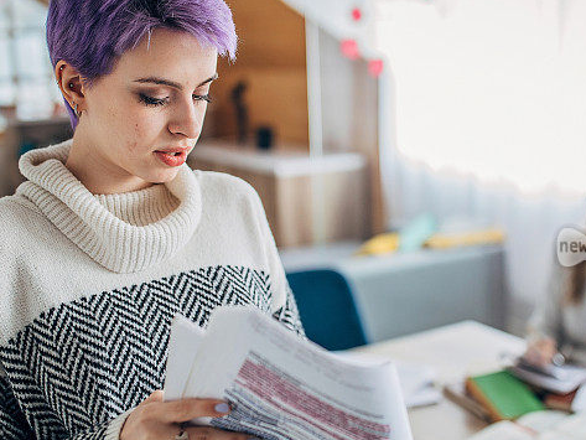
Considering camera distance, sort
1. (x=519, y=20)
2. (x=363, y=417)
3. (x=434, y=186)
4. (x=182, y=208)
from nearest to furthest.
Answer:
(x=363, y=417)
(x=182, y=208)
(x=519, y=20)
(x=434, y=186)

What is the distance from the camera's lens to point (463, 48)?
3730mm

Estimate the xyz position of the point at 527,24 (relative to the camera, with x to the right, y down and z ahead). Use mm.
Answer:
(1014, -847, 3391)

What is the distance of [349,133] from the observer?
4.67 m

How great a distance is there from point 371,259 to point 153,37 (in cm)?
253

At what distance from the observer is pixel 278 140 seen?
5.15 meters

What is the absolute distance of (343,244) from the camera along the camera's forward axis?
448cm

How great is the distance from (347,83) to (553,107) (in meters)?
1.57

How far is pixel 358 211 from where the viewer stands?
4.61 m

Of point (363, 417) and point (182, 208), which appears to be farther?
point (182, 208)

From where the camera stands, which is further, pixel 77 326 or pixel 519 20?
pixel 519 20

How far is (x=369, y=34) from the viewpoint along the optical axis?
4.31 m

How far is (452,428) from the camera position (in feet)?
5.41

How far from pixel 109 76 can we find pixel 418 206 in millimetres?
3564

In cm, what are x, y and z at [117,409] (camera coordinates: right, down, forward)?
(-18, 19, 80)

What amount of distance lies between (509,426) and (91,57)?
1192 millimetres

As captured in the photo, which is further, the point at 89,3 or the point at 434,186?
the point at 434,186

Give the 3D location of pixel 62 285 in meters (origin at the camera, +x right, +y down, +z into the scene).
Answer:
(-0.24, 0.07, 0.82)

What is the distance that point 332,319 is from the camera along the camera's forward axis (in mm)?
2167

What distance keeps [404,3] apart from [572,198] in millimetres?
1415

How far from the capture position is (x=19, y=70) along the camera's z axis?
19.5ft

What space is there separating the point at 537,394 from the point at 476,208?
214 cm

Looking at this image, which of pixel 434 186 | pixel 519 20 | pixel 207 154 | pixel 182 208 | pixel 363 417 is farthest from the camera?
pixel 207 154
